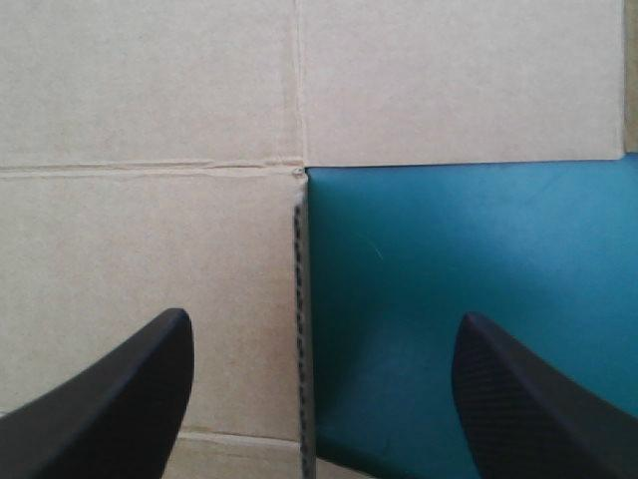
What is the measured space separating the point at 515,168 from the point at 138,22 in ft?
0.483

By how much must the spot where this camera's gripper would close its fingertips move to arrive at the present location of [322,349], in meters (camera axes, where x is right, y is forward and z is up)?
(0.000, 0.061, -0.018)

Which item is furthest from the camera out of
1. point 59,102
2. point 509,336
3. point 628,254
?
point 59,102

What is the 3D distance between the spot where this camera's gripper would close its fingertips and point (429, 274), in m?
0.064

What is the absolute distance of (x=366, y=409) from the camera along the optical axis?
0.181 metres

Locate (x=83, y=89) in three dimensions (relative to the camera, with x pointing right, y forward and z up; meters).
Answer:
(-0.092, 0.194, 0.050)

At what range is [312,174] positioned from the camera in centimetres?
17.9

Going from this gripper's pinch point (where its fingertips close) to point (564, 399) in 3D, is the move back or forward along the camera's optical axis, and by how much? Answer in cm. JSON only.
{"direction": "back", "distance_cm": 4.0}

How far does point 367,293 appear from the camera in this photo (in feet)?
0.584

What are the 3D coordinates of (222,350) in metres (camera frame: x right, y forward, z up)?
(-0.037, 0.190, -0.052)

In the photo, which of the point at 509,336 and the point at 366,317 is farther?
the point at 366,317

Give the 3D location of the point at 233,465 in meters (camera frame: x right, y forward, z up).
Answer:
(-0.032, 0.192, -0.097)

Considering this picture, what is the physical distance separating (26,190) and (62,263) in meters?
0.034

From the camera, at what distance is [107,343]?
0.657ft

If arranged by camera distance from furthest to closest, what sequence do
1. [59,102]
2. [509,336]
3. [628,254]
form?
[59,102] → [628,254] → [509,336]

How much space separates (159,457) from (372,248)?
98 mm

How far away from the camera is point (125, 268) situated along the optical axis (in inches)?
7.73

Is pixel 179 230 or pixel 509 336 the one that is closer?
pixel 509 336

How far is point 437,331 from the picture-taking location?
174mm

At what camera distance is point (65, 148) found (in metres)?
0.198

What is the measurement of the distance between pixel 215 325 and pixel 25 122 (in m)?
0.113

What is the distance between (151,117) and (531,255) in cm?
14.7

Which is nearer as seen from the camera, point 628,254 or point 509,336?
point 509,336

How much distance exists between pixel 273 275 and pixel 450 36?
0.104m

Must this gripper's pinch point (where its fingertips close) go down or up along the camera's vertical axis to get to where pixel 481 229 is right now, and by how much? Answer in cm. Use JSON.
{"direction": "up", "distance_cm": 2.8}

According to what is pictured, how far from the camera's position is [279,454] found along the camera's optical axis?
0.617 feet

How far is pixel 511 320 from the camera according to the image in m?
0.168
